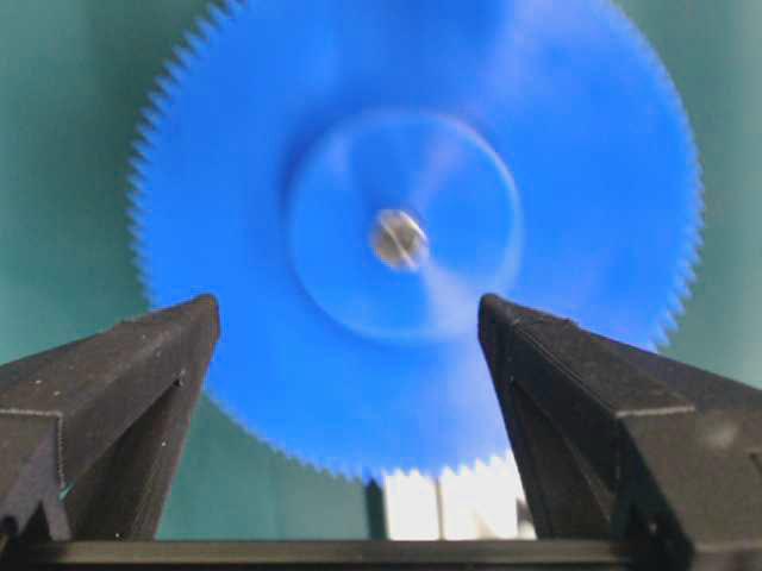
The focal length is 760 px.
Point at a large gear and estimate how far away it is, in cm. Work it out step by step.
Location: (358, 167)
Opposite edges: (136, 237), (698, 237)
Apparent size = 698 − 136 = 562 px
Actual size ≈ 15.0 cm
Distance = focal length × actual size / apparent size = 760 × 15.0 / 562 = 20.3 cm
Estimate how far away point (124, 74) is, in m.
0.26
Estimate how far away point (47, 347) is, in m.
0.28
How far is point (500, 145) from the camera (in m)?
0.19
